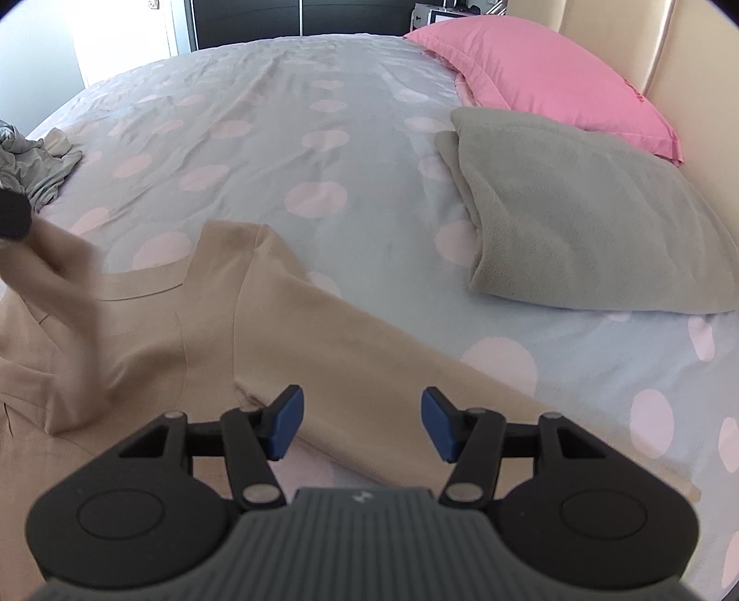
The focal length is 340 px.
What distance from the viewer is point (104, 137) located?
0.533 metres

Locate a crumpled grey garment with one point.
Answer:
(36, 171)

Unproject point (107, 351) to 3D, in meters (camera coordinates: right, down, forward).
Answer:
(-0.240, 0.037, 0.255)

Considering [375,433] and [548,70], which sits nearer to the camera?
[375,433]

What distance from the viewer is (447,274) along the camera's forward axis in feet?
1.080

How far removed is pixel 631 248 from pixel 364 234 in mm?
311

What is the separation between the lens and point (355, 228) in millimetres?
361

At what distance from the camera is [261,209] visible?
376 mm

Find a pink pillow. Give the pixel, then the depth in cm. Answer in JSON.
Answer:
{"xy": [544, 73], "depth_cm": 48.1}

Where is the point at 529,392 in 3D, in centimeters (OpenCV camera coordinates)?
(13.7, 6.7, 25.9)

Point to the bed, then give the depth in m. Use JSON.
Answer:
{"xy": [286, 116], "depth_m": 0.533}

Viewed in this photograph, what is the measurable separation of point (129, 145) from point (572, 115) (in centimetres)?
82.2

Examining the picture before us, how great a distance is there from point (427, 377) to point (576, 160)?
34.9 centimetres

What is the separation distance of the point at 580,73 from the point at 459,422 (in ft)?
2.465

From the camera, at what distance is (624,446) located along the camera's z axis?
0.741 ft

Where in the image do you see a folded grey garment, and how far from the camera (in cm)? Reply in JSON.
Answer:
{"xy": [587, 217], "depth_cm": 31.2}

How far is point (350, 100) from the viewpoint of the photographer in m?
0.586

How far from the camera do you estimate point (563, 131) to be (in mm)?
375

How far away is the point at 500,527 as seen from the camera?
0.154ft

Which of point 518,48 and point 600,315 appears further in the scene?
point 518,48

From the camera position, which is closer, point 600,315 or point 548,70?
point 600,315
